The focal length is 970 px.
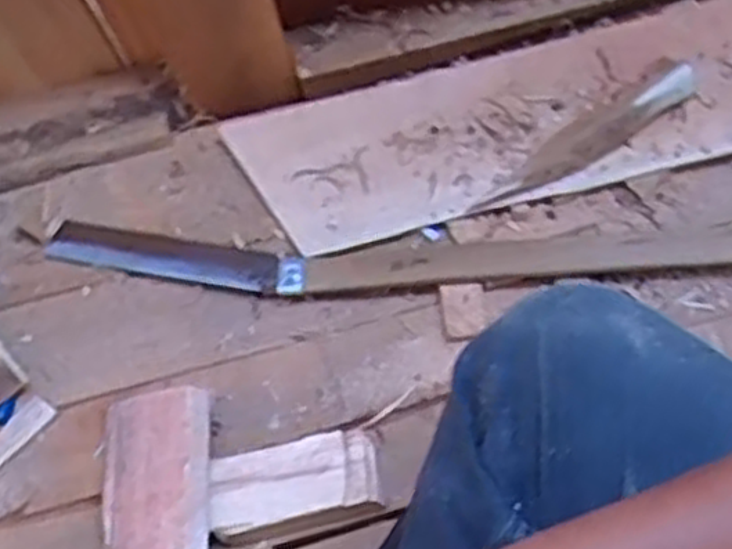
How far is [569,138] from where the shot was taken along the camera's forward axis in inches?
29.28

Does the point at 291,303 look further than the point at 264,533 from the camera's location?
Yes

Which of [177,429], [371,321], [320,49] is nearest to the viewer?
[177,429]

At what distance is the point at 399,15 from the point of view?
0.81m

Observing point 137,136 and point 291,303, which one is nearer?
point 291,303

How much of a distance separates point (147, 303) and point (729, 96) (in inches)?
18.79

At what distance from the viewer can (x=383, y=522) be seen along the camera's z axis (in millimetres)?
656

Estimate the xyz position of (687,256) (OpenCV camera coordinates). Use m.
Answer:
(0.236, -0.014, 0.692)

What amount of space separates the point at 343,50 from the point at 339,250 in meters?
0.17

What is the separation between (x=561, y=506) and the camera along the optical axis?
1.485 feet

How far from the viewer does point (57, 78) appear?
0.81m

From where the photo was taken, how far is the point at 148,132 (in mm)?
823

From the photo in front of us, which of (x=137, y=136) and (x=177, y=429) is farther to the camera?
(x=137, y=136)

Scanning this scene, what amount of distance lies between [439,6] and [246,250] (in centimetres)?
26.1

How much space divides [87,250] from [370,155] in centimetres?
22.8

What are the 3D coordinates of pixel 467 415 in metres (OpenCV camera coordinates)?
(0.052, 0.072, 0.490)

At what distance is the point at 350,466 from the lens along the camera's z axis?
0.65 metres

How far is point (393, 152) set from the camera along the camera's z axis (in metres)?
0.78

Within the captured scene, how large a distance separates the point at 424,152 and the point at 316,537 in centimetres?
30.5

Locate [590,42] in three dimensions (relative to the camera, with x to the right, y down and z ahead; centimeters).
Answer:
(18.5, -19.2, 79.4)

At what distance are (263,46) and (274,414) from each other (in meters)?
0.29

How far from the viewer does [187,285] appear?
76.1 centimetres

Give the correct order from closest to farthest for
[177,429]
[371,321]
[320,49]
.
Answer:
[177,429]
[371,321]
[320,49]
